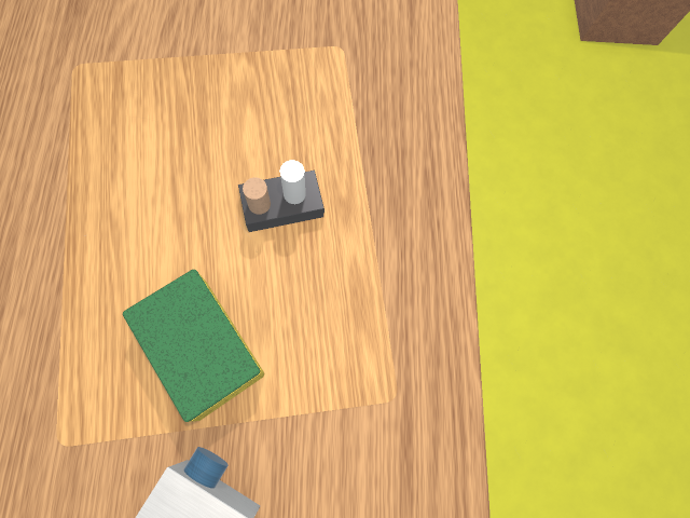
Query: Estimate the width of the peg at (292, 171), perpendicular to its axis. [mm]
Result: Approx. 20 mm
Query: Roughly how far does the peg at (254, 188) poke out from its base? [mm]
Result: Approx. 32 mm
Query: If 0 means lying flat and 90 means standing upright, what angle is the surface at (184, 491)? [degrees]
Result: Approx. 0°
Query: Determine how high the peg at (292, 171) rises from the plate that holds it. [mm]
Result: Approx. 43 mm
